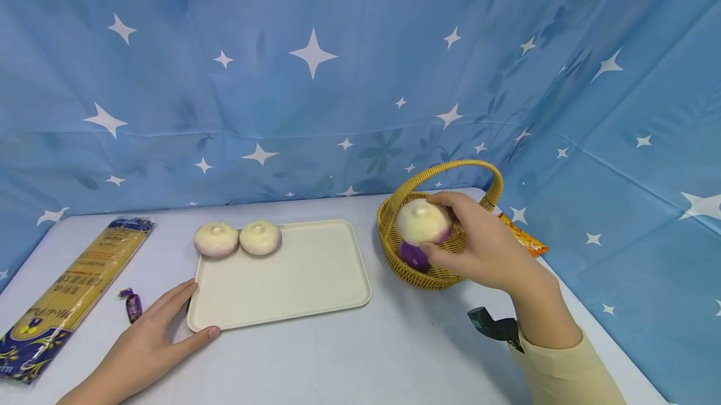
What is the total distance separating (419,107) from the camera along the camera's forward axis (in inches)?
19.52

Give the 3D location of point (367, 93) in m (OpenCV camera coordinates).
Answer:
(0.018, -0.195, 0.427)

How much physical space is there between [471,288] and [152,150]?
669 millimetres

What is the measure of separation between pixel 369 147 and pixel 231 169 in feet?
0.893

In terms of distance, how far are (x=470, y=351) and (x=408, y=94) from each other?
0.492 metres

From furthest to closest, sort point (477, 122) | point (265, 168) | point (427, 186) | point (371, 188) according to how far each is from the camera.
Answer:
point (427, 186)
point (371, 188)
point (477, 122)
point (265, 168)

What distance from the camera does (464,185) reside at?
0.736 metres

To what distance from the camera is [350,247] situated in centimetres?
55.1

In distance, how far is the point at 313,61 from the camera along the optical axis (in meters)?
0.372

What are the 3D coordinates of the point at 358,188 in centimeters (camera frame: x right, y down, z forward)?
(0.7, -3.8, 65.0)

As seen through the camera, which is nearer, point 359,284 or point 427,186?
point 359,284

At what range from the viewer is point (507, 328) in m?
0.345

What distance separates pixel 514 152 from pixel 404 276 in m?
0.480

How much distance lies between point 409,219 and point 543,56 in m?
0.432

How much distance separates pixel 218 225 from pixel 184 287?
0.416 ft

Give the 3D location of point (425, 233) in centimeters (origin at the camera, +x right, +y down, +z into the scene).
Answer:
(9.1, 4.6, 34.9)

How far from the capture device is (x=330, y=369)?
1.272 feet

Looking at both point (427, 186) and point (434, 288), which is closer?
point (434, 288)

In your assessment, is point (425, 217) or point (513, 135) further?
point (513, 135)

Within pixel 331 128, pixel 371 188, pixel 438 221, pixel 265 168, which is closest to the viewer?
pixel 438 221

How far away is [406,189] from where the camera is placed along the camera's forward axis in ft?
1.332

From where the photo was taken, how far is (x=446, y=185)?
731 mm

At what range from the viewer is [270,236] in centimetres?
50.9
